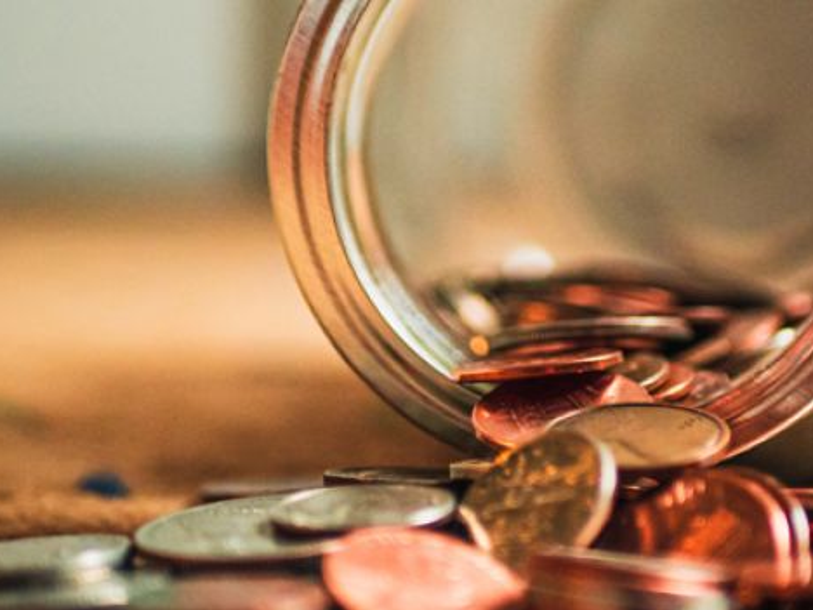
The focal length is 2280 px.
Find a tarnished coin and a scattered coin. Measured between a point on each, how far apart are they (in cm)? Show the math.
Tarnished coin: pixel (21, 602), depth ≈ 20.8 cm
Scattered coin: pixel (226, 536), depth ≈ 22.5 cm
Gap across the image ≈ 1.7 cm
Depth gap = 22.5 - 20.8 = 1.7 cm
Distance = √(gap across the image² + depth gap²) = √(1.7² + 1.7²) = 2.4 cm
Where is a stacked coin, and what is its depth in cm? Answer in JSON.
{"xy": [19, 581], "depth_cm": 21.0}
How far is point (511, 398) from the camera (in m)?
0.25
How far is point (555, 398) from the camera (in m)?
0.25
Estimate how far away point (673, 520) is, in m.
0.22
